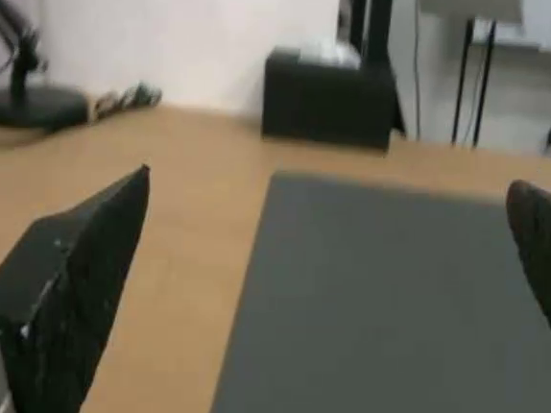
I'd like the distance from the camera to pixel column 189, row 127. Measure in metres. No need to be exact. 0.74 metres.
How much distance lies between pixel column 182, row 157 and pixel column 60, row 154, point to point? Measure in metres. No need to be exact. 0.15 metres.
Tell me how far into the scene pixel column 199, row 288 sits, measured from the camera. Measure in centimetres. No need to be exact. 37 centimetres.
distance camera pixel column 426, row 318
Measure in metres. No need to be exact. 0.35 metres.
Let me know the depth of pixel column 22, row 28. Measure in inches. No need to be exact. 26 inches.
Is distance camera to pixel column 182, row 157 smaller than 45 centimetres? No.
